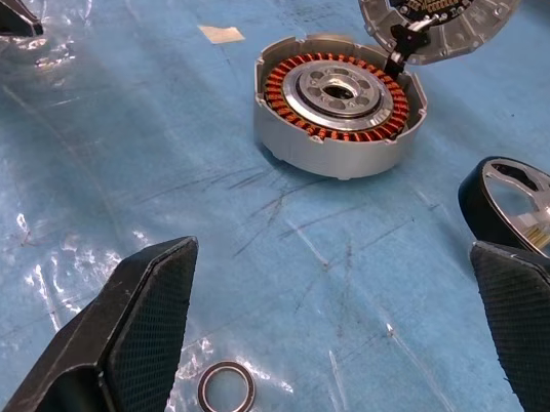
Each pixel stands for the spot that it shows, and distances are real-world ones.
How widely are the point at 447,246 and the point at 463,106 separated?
0.108 metres

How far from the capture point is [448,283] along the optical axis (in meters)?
0.168

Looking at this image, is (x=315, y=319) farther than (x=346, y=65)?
No

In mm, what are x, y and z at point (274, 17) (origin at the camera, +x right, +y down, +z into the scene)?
(0, -136, 293)

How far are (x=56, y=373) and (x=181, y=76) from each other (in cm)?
20.9

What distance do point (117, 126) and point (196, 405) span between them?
142 millimetres

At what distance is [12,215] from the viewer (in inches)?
6.75

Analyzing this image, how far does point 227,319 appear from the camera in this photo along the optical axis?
15.4cm

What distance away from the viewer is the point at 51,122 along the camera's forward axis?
208 millimetres

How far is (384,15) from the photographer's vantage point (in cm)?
22.4

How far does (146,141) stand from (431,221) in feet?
0.474

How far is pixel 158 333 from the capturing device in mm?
76

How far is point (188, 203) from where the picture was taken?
0.185 m

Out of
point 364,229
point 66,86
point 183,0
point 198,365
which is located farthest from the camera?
point 183,0

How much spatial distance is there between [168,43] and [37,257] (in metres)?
0.159

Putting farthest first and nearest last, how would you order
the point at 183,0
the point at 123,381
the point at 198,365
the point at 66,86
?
the point at 183,0 → the point at 66,86 → the point at 198,365 → the point at 123,381

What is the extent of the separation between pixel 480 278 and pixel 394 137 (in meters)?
0.110

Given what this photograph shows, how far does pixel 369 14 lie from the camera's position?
22.6 centimetres

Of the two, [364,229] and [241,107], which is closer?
[364,229]

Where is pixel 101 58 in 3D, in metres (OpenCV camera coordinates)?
(-0.102, -0.087, 0.242)

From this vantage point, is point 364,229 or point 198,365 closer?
point 198,365

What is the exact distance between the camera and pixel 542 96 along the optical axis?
0.263 m

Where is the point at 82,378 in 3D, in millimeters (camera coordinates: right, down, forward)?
(-27, 25, 58)
